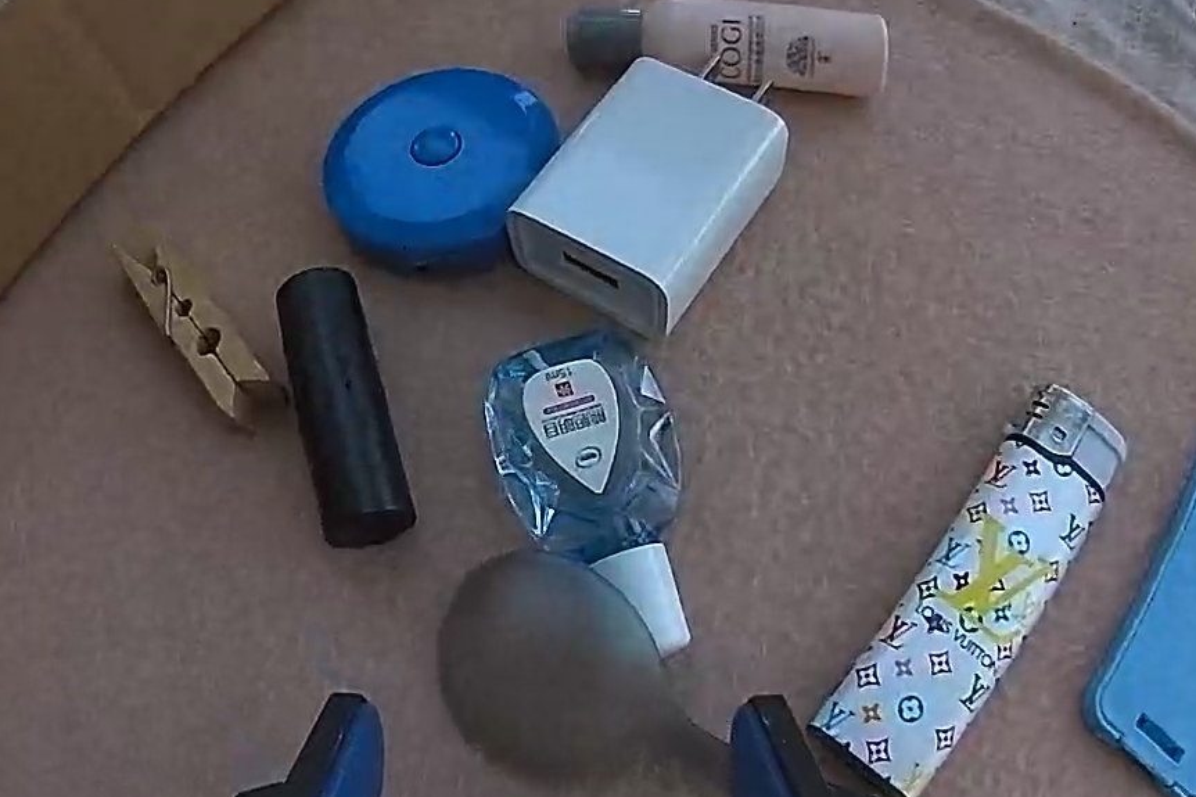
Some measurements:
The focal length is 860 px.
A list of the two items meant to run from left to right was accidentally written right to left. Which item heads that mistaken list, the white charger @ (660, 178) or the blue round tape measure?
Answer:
the white charger
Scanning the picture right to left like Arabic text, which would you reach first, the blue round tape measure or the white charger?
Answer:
the white charger
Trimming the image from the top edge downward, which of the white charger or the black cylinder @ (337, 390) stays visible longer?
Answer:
the black cylinder
